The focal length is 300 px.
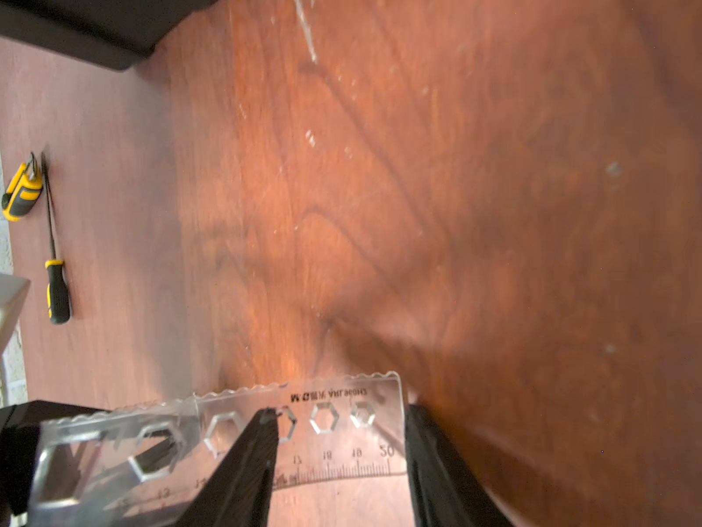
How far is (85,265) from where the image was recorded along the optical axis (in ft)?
0.84

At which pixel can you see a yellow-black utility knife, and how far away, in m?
(22, 192), 0.306 m

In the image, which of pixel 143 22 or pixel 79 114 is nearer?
pixel 143 22

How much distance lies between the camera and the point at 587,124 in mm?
67

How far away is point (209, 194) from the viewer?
0.487 feet

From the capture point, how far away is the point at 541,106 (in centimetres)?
7.2

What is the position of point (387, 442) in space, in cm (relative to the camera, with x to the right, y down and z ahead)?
(1.2, 5.6, 10.0)

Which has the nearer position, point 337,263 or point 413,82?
point 413,82

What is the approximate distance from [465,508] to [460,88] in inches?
3.74

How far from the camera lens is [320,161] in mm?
109

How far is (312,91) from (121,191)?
0.18m

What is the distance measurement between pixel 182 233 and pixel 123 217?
0.08 m

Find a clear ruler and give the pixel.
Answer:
(338, 438)

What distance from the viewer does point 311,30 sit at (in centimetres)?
10.6

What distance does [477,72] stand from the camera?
7.8 cm

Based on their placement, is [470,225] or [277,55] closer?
[470,225]

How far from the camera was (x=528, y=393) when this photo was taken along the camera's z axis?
78 mm

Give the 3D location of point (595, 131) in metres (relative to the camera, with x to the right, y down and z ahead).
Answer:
(0.055, -0.028, 0.067)

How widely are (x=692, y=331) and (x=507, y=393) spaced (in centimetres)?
3.9

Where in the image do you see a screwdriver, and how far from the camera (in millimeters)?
(58, 292), 287 millimeters
